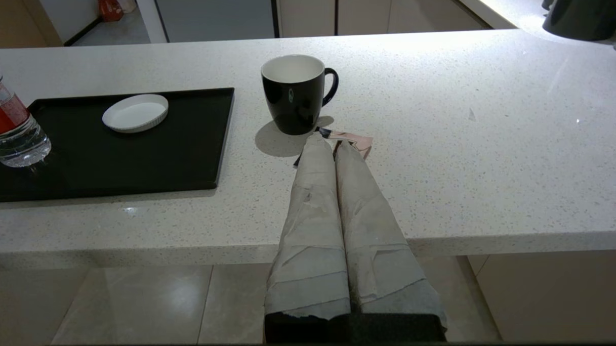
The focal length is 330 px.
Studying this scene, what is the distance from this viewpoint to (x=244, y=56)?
65.1cm

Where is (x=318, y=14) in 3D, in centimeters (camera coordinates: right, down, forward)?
(5.6, -89.5, 185.7)

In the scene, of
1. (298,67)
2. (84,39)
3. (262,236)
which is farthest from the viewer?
(84,39)

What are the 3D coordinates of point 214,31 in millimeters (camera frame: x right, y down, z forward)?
(-540, -819, 1892)

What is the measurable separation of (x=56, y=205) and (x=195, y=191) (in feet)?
0.537

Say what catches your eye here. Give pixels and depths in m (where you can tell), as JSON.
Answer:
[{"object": "cup", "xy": [294, 92], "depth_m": 0.429}, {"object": "sachet", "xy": [357, 139]}]

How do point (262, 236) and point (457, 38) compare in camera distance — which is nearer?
point (262, 236)

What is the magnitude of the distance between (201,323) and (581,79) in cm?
118.9

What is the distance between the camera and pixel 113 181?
1.346 ft

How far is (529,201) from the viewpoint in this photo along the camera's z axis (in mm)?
390

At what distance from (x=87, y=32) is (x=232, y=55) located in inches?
130.74

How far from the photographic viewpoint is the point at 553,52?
0.653 metres

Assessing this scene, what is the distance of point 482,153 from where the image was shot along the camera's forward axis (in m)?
0.451

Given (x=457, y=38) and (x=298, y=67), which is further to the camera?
(x=457, y=38)

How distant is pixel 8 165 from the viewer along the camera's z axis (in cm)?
43.4

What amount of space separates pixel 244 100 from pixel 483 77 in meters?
0.427

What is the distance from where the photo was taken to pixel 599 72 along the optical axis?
23.52 inches

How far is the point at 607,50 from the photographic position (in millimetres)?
657
